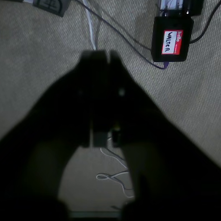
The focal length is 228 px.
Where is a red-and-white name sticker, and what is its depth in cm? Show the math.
Position in the image: (171, 41)
Edges: (170, 54), (174, 30)
Size in pixels = sqrt((174 - 170)^2 + (54 - 30)^2) = 24 px
Physical size ≈ 6.9 cm
Depth = focal length * physical size / size in pixels = 228 * 6.9 / 24 = 65.5 cm
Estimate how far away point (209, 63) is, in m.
0.702
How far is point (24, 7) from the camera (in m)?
0.631
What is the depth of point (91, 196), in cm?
103.1
